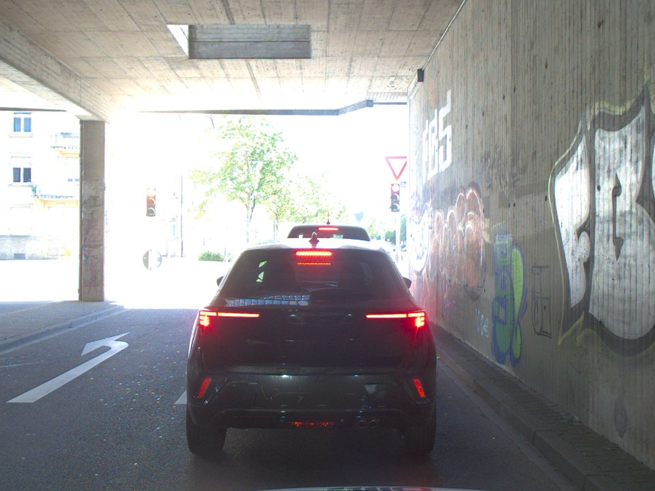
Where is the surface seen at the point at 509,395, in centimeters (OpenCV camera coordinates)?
(175, 138, 633)

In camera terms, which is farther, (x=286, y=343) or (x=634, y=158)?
(x=634, y=158)

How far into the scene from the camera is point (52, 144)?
47.4 m

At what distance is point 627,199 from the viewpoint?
15.5 feet

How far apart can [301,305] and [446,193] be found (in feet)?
24.7

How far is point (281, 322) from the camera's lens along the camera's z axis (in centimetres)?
425

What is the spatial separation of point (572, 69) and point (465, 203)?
430 cm

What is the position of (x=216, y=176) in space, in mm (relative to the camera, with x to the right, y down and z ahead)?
(-9314, -5568, 55778)

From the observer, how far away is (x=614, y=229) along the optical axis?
4947mm

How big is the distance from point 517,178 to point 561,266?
1549 mm

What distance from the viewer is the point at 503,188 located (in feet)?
25.7

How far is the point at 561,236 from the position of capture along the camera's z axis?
602 centimetres

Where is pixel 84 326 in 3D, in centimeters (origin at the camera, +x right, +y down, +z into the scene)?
(-430, 137, 1184)

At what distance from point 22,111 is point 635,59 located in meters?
16.5

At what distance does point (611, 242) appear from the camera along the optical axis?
4945mm

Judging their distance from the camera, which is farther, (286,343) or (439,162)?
(439,162)

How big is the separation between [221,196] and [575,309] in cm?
5573

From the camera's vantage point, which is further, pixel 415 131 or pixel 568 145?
pixel 415 131

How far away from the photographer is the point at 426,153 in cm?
1341

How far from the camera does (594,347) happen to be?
526 cm

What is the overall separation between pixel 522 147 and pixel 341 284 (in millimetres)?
3628

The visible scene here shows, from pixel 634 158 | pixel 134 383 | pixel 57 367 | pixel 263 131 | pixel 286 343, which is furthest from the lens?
pixel 263 131

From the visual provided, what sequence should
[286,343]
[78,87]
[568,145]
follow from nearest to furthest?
1. [286,343]
2. [568,145]
3. [78,87]
